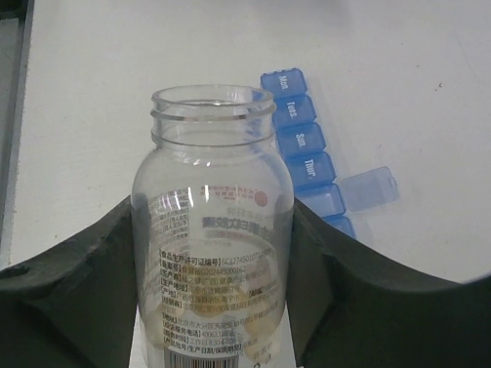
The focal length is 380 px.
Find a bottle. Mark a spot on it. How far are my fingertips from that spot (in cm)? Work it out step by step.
Where the fingertips would meet: at (213, 202), depth ≈ 14.9 cm
Bottle: at (212, 195), depth ≈ 10.3 cm
Ahead = object depth - fingertip depth = 10.3 - 14.9 = -4.6 cm
Right of the fingertips ≈ 0.0 cm
Down from the fingertips ≈ -0.7 cm
Straight-line distance = √(ahead² + right² + down²) = √((-4.6)² + 0.0² + (-0.7)²) = 4.7 cm
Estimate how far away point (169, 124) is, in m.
0.105
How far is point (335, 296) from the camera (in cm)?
7.9
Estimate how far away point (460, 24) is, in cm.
38.8
